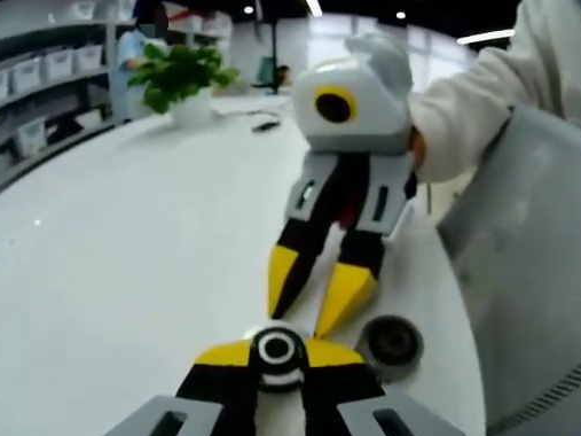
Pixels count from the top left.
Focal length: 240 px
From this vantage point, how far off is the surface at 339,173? 17.1 centimeters
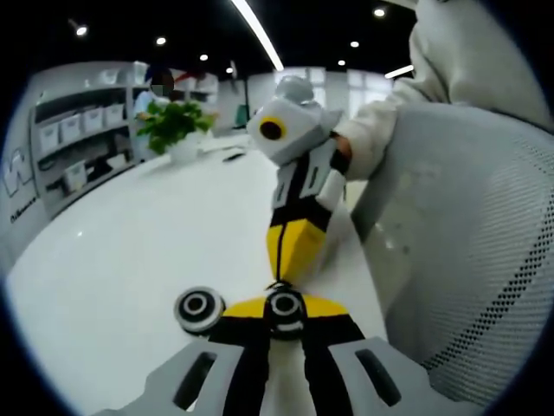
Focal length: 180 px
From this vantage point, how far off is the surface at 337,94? 396.3 centimeters
